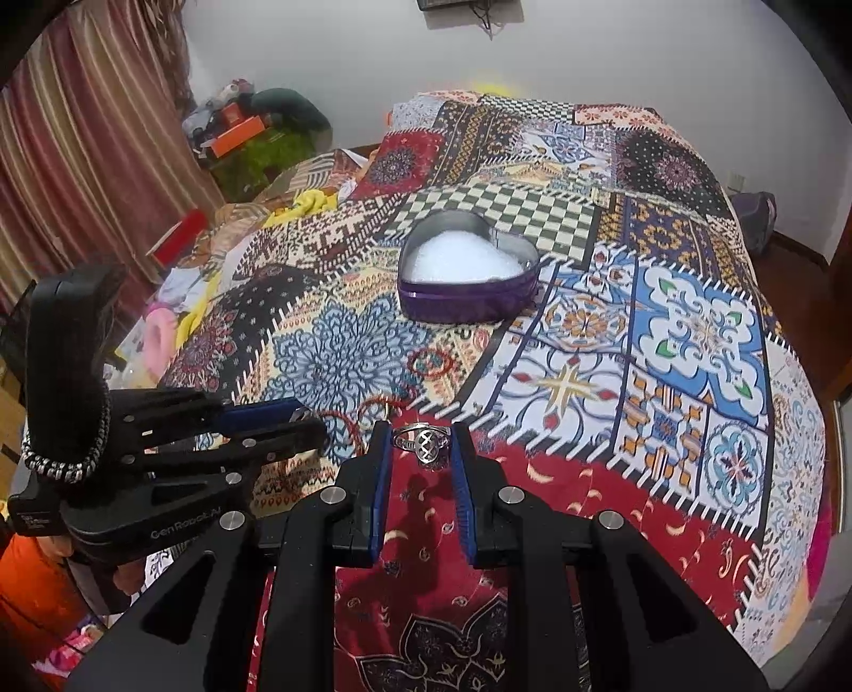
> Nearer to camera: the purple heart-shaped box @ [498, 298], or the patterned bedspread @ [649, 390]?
the patterned bedspread
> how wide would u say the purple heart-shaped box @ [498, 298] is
around 9.2 cm
